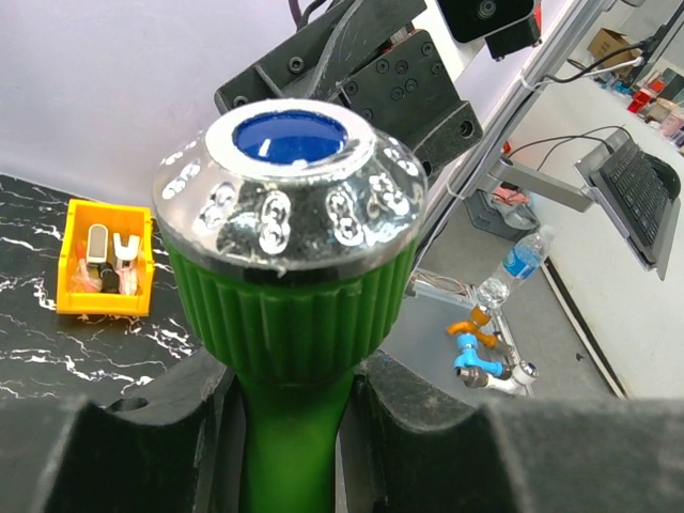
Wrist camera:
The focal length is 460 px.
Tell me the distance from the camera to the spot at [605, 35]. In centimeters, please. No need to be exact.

335 cm.

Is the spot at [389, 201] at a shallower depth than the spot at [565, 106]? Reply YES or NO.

YES.

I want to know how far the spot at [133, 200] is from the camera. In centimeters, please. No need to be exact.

84 cm.

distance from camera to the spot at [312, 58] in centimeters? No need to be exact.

20 cm.

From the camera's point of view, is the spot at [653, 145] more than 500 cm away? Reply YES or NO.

NO.

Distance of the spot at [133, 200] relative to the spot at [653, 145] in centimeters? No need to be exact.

283 cm.

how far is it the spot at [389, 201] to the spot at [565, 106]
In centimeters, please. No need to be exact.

374 cm.

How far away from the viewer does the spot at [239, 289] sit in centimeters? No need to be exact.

6 cm.

